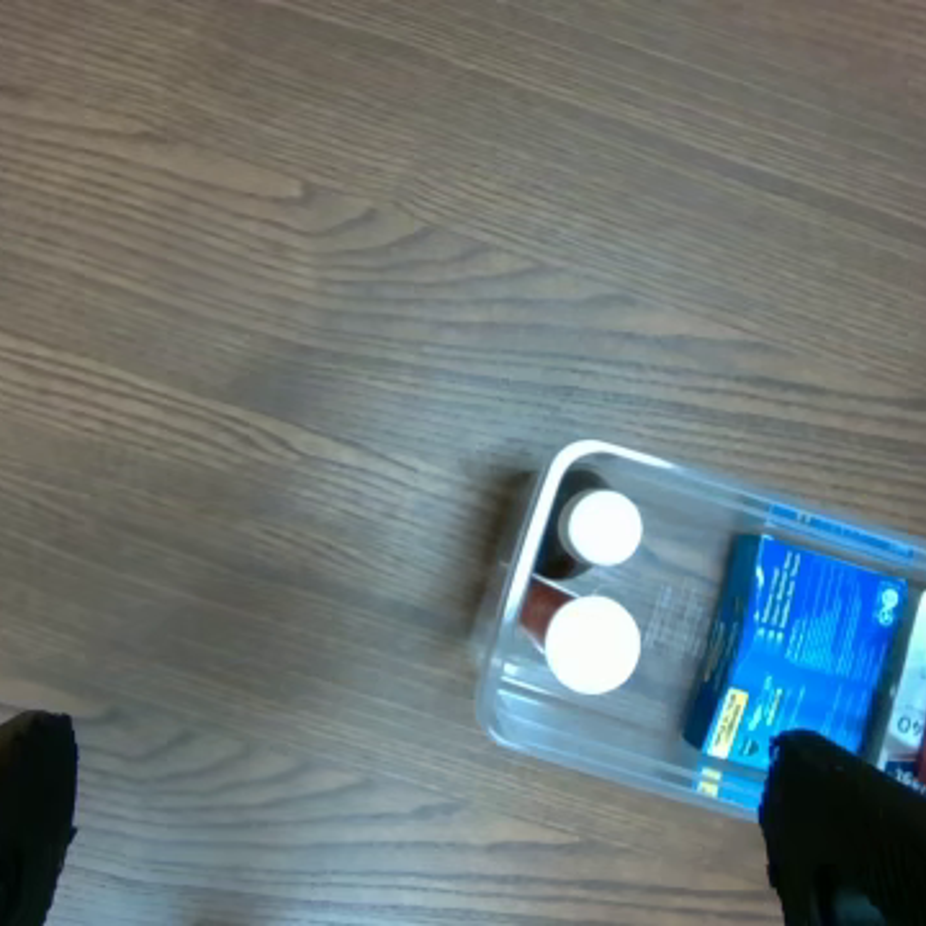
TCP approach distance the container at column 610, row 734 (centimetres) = 26.1
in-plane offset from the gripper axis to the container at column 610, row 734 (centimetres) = right: 10.1, down: 24.7
